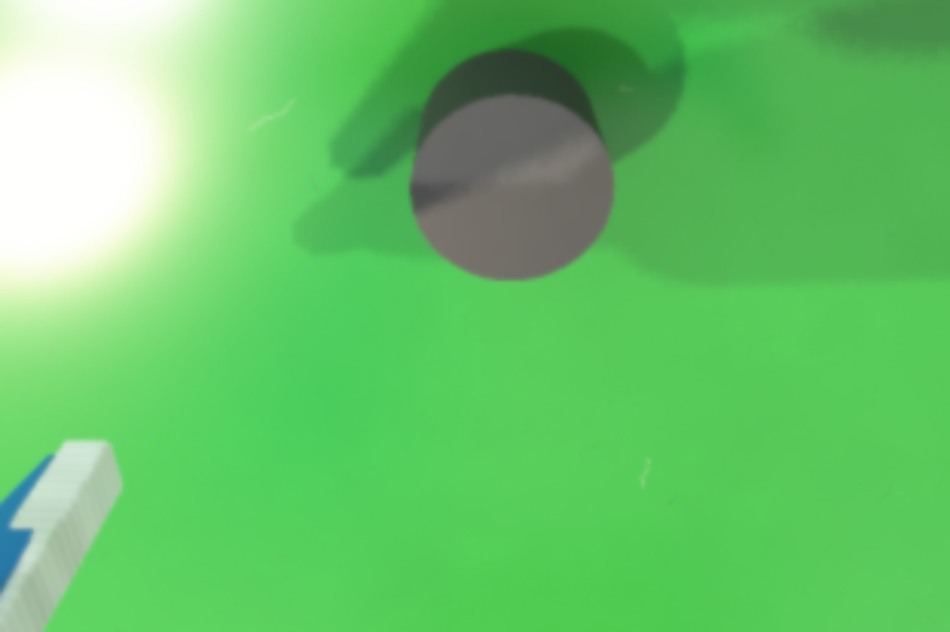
* **hand lateral shift for the cap (cm):** 0.4 to the left
* **wrist-cam vertical offset from the tool axis to the cap (cm):** 2.5 up
* **lens-to-cap distance (cm):** 11.7
